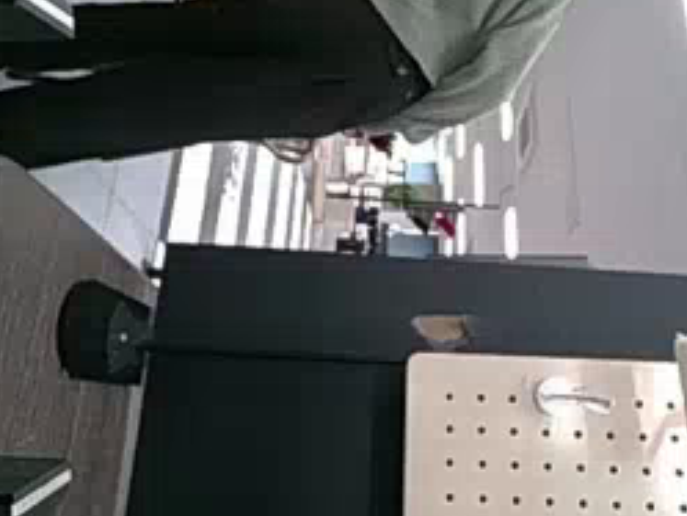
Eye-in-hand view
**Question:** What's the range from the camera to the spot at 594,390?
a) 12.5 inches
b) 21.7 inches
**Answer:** b) 21.7 inches

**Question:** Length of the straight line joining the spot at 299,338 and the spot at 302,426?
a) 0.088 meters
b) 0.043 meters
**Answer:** a) 0.088 meters

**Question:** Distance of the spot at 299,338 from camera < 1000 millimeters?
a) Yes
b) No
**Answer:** a) Yes

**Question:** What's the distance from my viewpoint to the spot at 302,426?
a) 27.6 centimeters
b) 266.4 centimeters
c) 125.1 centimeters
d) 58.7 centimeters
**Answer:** d) 58.7 centimeters

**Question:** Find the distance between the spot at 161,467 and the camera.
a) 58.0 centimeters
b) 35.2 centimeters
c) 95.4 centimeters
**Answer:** a) 58.0 centimeters

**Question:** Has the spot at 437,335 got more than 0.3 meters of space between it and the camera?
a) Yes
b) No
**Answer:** a) Yes

